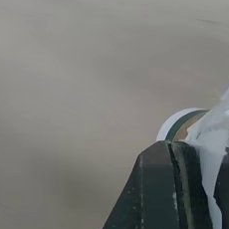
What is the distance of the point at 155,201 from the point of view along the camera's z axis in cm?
6.6

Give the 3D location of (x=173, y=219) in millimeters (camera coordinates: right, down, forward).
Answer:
(10, 17, 62)

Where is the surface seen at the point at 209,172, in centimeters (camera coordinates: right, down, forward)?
(1.8, 1.1, 7.2)

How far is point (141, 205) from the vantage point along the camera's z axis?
0.065 m

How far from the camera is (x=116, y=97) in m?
0.169

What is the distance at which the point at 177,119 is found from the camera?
0.139 metres

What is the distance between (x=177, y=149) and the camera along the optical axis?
0.271ft

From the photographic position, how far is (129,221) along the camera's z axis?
2.60 inches

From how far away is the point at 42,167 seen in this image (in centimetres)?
15.3

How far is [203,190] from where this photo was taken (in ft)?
0.227

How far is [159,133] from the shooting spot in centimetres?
14.1

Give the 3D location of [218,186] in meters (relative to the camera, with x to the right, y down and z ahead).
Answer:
(0.018, 0.013, 0.068)
